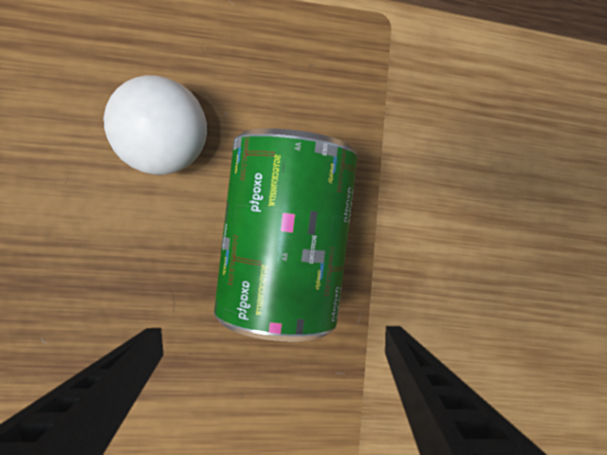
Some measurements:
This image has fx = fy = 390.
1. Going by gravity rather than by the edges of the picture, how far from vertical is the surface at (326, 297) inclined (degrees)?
Around 50 deg.
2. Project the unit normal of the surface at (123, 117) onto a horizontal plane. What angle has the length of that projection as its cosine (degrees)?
Around 67 deg.
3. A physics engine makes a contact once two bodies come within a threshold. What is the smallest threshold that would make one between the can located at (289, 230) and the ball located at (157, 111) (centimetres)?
Around 1.8cm.
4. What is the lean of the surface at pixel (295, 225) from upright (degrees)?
Around 87 deg.
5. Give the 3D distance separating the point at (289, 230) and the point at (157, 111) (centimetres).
Around 9.4cm.
